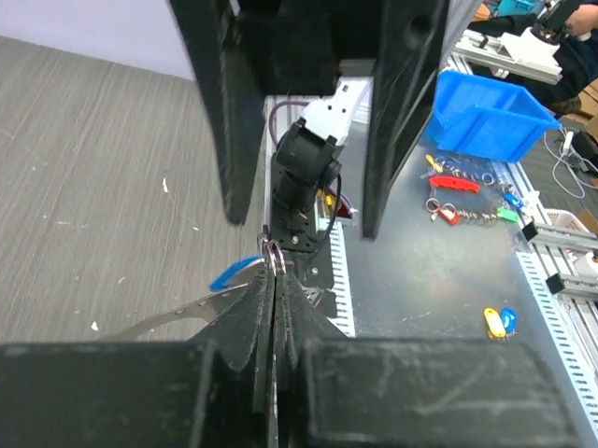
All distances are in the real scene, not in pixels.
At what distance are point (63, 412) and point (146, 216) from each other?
561mm

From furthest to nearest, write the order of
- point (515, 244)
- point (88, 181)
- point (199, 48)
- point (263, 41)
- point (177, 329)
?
point (515, 244), point (88, 181), point (177, 329), point (263, 41), point (199, 48)

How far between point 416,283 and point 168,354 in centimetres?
62.8

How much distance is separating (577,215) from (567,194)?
19.5 centimetres

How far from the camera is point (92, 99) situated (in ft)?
2.18

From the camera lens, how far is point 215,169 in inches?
25.65

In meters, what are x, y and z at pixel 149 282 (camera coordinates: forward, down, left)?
(0.496, 0.073, 0.187)

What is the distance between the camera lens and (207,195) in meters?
0.61

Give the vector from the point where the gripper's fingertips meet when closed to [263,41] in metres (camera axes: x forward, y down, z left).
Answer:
(0.030, -0.100, 0.006)

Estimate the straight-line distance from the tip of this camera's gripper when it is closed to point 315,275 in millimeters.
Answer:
434

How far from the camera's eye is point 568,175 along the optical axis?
272.9cm

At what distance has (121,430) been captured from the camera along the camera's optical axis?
0.03 meters

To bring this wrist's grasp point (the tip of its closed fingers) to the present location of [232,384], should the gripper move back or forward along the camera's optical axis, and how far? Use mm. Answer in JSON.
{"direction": "back", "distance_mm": 103}

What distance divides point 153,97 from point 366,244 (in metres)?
0.46

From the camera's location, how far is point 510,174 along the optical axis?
0.90 m

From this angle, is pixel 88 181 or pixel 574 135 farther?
pixel 574 135

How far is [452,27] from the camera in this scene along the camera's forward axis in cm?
74.2

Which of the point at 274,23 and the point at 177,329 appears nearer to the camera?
the point at 274,23

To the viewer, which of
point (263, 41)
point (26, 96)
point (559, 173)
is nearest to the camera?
point (263, 41)

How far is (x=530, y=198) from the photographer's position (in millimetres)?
839

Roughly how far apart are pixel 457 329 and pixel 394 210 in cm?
22.2

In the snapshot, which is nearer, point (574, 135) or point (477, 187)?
point (477, 187)

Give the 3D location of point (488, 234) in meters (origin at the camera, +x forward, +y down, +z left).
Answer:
(0.752, 0.020, -0.345)

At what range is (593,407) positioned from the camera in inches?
22.95

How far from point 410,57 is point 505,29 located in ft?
4.97

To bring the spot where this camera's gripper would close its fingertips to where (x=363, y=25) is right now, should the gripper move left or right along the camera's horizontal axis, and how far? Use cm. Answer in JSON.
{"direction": "right", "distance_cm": 3.7}

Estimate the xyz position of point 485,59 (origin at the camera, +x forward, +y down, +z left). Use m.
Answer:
(1.248, -0.500, -0.564)
